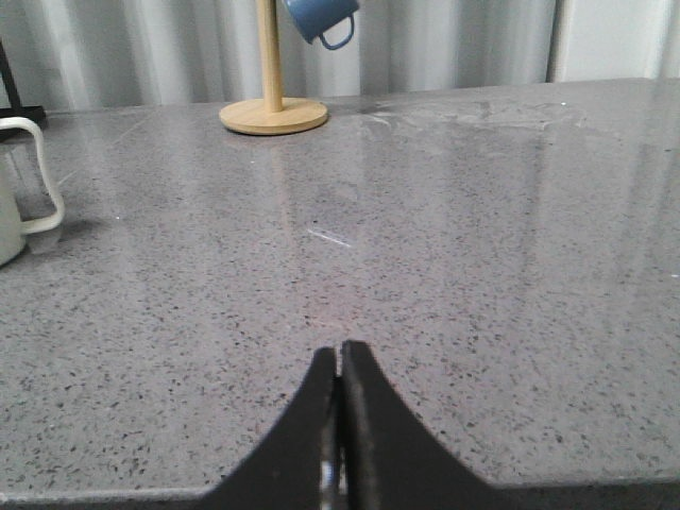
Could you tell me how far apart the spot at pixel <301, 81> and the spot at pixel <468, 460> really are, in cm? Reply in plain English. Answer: As the crow flies, the spot at pixel <301, 81> to the spot at pixel <468, 460> is 63.2 centimeters.
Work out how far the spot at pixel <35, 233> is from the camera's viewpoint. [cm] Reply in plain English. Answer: The camera sees the spot at pixel <35, 233> at a depth of 36.5 centimeters.
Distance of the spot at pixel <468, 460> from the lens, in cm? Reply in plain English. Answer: The distance from the camera to the spot at pixel <468, 460> is 17.8 centimeters.
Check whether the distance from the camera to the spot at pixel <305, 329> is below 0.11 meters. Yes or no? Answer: No.
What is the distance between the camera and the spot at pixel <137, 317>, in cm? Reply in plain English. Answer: From the viewpoint of this photo, the spot at pixel <137, 317> is 26.7 centimeters away.
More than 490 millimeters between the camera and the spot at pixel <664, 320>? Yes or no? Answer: No.
